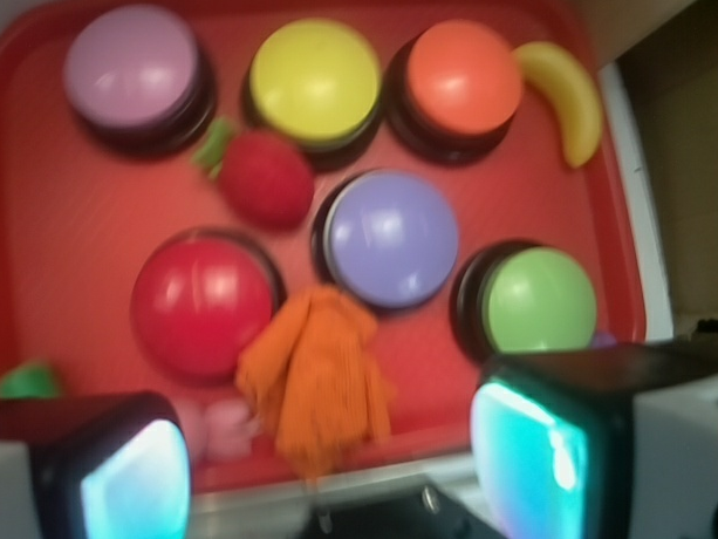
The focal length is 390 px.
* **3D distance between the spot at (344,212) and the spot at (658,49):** 11 inches
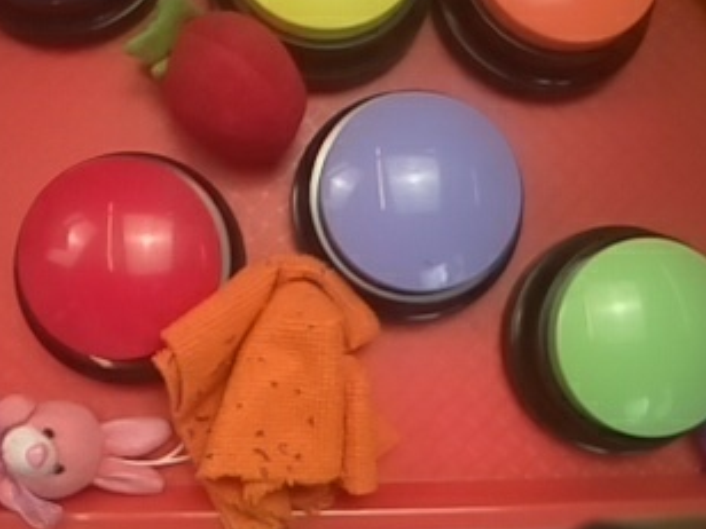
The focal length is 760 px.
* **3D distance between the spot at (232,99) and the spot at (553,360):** 6 inches
